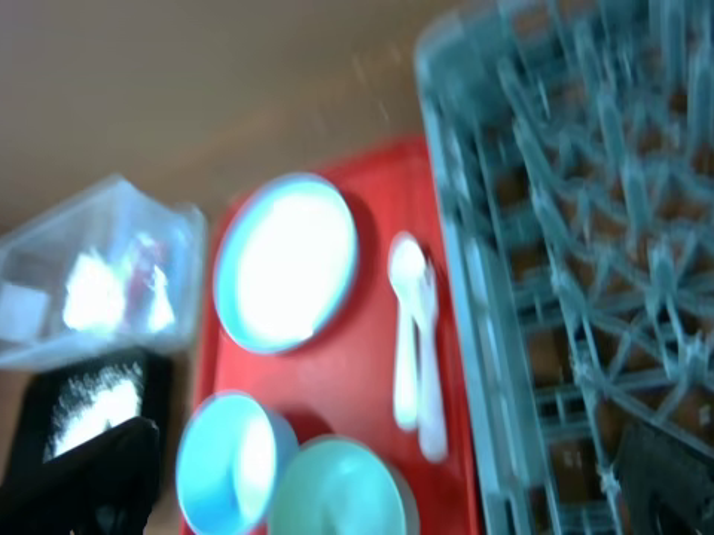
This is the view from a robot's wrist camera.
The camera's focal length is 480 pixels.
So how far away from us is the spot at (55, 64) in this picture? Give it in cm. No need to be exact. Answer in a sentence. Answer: In camera coordinates, the spot at (55, 64) has a depth of 57 centimetres.
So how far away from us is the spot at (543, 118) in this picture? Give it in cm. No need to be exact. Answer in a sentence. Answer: In camera coordinates, the spot at (543, 118) has a depth of 37 centimetres.
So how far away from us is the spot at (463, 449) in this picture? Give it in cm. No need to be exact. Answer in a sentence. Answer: In camera coordinates, the spot at (463, 449) has a depth of 34 centimetres.
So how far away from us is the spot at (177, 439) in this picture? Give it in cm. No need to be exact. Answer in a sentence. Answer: In camera coordinates, the spot at (177, 439) has a depth of 53 centimetres.
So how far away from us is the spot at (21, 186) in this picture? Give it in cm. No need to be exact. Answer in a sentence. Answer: In camera coordinates, the spot at (21, 186) has a depth of 80 centimetres.
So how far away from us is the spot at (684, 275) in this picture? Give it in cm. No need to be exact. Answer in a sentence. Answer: In camera coordinates, the spot at (684, 275) has a depth of 29 centimetres.
